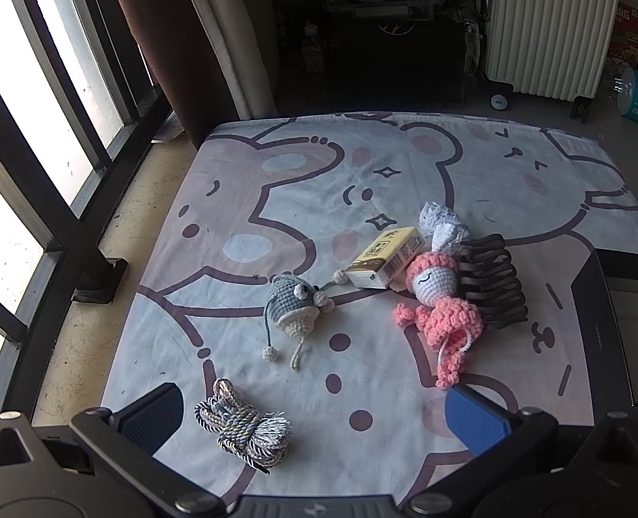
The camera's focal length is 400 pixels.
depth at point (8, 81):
345 mm
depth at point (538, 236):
453 mm
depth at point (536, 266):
424 mm
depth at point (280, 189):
550 mm
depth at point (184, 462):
327 mm
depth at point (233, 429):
314 mm
